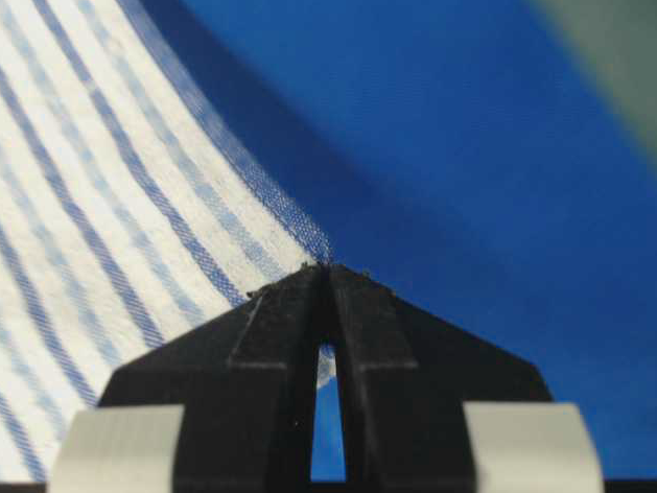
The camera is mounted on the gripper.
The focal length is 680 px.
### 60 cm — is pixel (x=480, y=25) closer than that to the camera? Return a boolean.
True

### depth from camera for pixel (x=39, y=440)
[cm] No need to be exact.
22 cm

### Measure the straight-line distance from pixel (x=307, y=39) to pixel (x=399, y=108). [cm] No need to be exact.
4 cm

